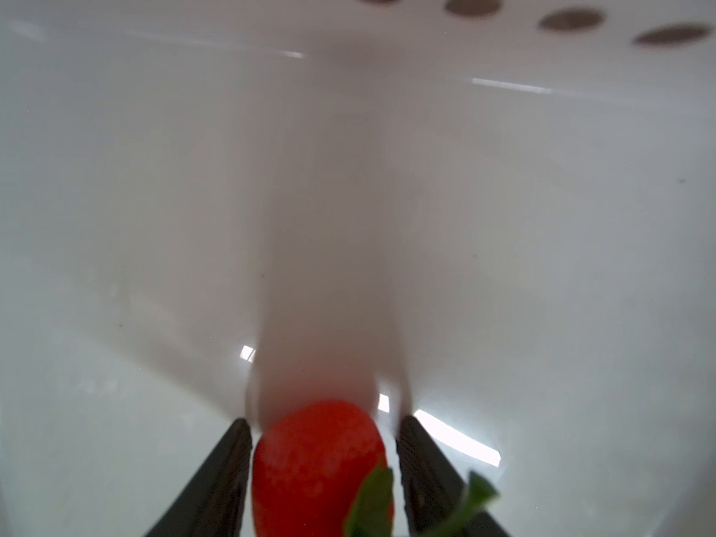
<question>How far away from the viewer does the white basket @ (x=91, y=232) sit? A rough figure will do.</question>
<answer>0.08 meters</answer>
<question>Estimate the camera's range to the surface at (x=435, y=454). A rough figure will do.</question>
<answer>0.08 meters</answer>
<question>Check whether the strawberry @ (x=314, y=464) lies at a greater depth than the surface at (x=245, y=521). Answer yes or no.</question>
<answer>no</answer>
<question>How far is the surface at (x=183, y=245) from where the picture was taken? A rough figure will do.</question>
<answer>0.08 meters</answer>
<question>Checking: how far is the surface at (x=281, y=476) from my camera right now? A rough figure will do.</question>
<answer>0.08 meters</answer>
<question>From where this photo was taken, how far away is the surface at (x=91, y=422)? A rough figure will do.</question>
<answer>0.09 meters</answer>
<question>From this vantage point, how far off is the surface at (x=622, y=400)? A rough figure will do.</question>
<answer>0.09 meters</answer>
